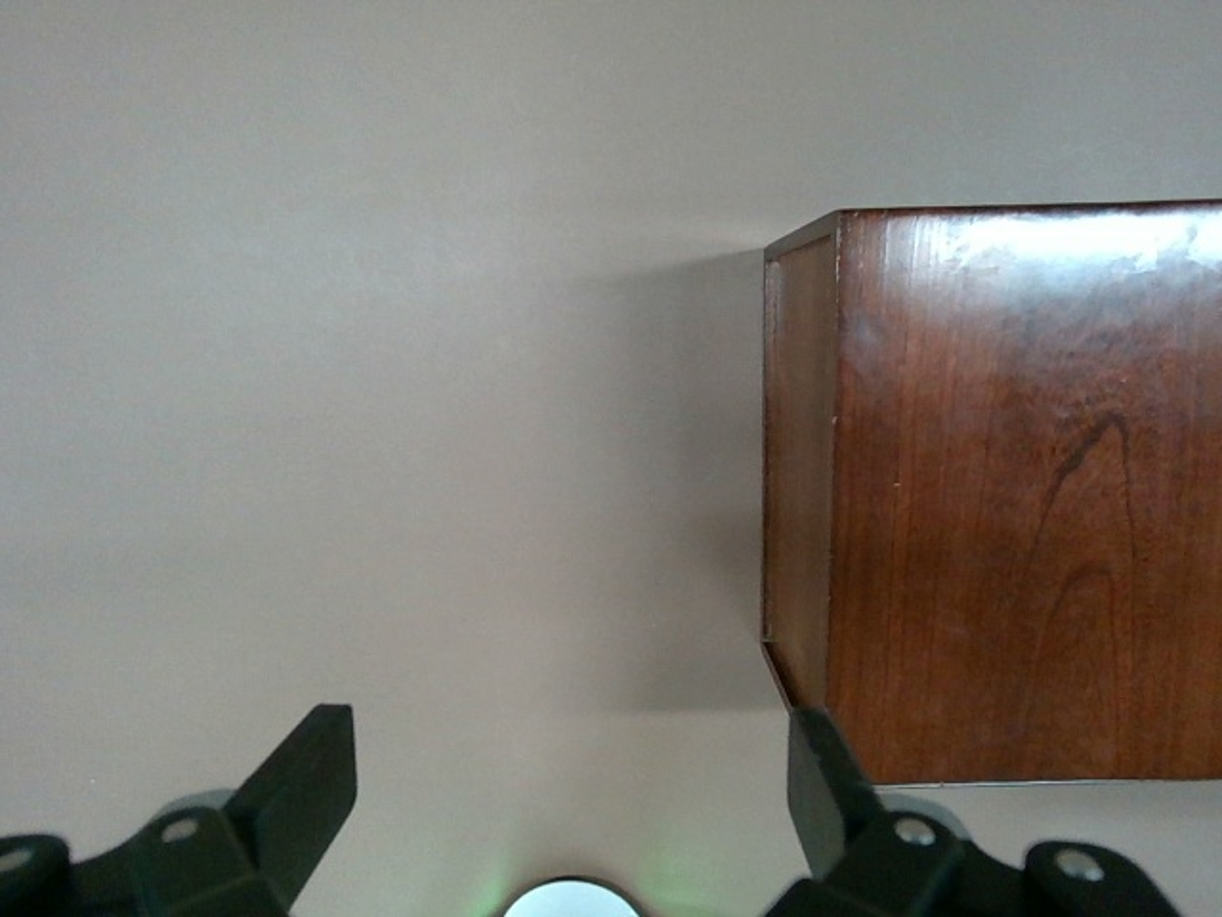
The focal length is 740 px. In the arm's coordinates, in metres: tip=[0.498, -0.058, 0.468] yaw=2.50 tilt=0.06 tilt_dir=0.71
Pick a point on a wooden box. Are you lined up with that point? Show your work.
Wooden box: pixel (995, 377)
Where the gripper would land: (613, 457)
Gap right in the image ≈ 0.217 m
Gap up in the image ≈ 0.070 m
Image right, in the arm's axes = (cos(yaw), sin(yaw)) = (cos(2.50), sin(2.50)) = (-0.801, 0.598)
Image up, in the arm's axes = (-sin(yaw), cos(yaw)) = (-0.598, -0.801)
Move = gap right · image right + gap up · image up = 0.217 · (-0.801, 0.598) + 0.070 · (-0.598, -0.801) = (-0.216, 0.074) m
Target = tip + move = (0.498, -0.058) + (-0.216, 0.074) = (0.282, 0.016) m
Distance to move = √((-0.216)² + 0.074²) = 0.228 m
Lined up (within 0.02 m)? 0.228 ≥ 0.02, so no
